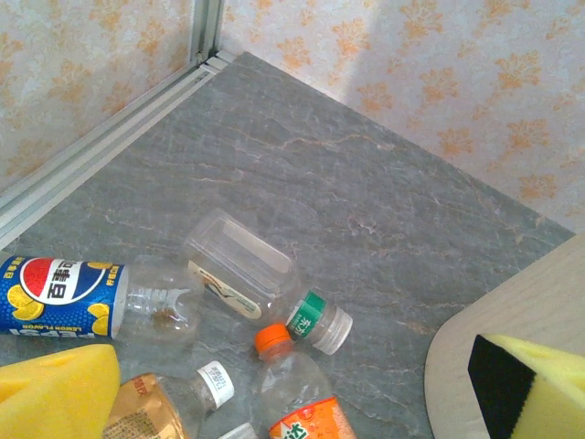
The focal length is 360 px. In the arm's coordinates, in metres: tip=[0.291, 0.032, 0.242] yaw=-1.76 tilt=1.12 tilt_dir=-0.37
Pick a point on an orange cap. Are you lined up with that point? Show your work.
Orange cap: pixel (272, 334)
Spot straight below the gripper: (200, 433)
Offset right in the image ≈ 0.051 m
Offset up in the image ≈ 0.075 m
Image right, in the arm's axes = (cos(yaw), sin(yaw)) = (cos(-1.76), sin(-1.76)) = (-0.188, -0.982)
Image up, in the arm's axes = (-sin(yaw), cos(yaw)) = (0.982, -0.188)
Move = offset right × image right + offset up × image up = 0.051 × (-0.188, -0.982) + 0.075 × (0.982, -0.188) = (0.064, -0.064) m
Goal = tip + move = (0.291, 0.032) + (0.064, -0.064) = (0.355, -0.032) m
Distance to move = √(0.064² + (-0.064)²) = 0.091 m
Lined up (within 0.02 m)? 0.091 ≥ 0.02, so no
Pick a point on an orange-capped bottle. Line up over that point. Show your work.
Orange-capped bottle: pixel (299, 406)
Spot straight below the gripper: (200, 433)
Offset right in the image ≈ 0.068 m
Offset up in the image ≈ 0.018 m
Image right, in the arm's axes = (cos(yaw), sin(yaw)) = (cos(-1.76), sin(-1.76)) = (-0.188, -0.982)
Image up, in the arm's axes = (-sin(yaw), cos(yaw)) = (0.982, -0.188)
Move = offset right × image right + offset up × image up = 0.068 × (-0.188, -0.982) + 0.018 × (0.982, -0.188) = (0.005, -0.070) m
Goal = tip + move = (0.291, 0.032) + (0.005, -0.070) = (0.296, -0.038) m
Distance to move = √(0.005² + (-0.070)²) = 0.070 m
Already lined up (within 0.02 m)? 0.070 ≥ 0.02, so no
